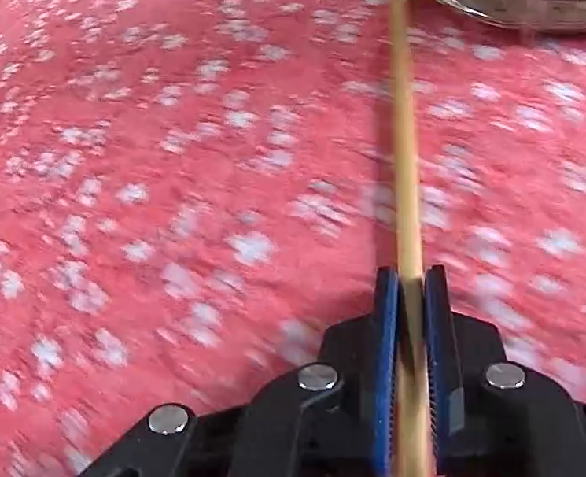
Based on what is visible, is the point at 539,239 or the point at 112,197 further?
the point at 112,197

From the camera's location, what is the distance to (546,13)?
16.2 cm

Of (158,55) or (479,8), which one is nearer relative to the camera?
(479,8)

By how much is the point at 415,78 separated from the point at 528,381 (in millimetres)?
129

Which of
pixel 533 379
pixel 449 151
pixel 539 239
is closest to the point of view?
pixel 533 379

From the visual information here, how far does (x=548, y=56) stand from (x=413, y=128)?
0.069 meters

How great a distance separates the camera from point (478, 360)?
0.084m

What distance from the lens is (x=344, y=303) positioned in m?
0.133

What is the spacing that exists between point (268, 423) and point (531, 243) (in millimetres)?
95

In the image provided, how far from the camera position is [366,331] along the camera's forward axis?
9.8cm

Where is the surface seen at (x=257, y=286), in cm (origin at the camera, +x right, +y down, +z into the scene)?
(-1.1, 1.4, 14.2)

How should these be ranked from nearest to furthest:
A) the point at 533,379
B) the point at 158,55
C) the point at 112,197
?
1. the point at 533,379
2. the point at 112,197
3. the point at 158,55

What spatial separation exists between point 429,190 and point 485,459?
0.308 feet

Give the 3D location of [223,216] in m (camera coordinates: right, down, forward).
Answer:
(-0.022, -0.006, 0.156)

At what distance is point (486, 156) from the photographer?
146 millimetres

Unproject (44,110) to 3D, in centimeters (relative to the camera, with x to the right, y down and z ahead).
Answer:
(-12.4, -5.5, 21.0)

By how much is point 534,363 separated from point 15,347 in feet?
0.539

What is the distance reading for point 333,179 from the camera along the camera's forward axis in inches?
6.08

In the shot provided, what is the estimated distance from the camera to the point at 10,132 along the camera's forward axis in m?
0.208

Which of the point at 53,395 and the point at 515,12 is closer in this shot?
the point at 53,395

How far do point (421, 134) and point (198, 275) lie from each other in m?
0.086

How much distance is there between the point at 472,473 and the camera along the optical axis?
0.223ft

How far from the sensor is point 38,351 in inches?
5.75
